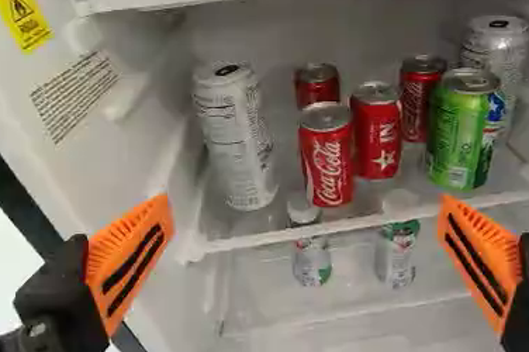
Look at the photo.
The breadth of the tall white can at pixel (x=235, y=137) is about 59 mm.
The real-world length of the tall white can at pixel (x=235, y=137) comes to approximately 155 mm.
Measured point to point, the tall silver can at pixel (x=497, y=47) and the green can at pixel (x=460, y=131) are 93 mm apart.
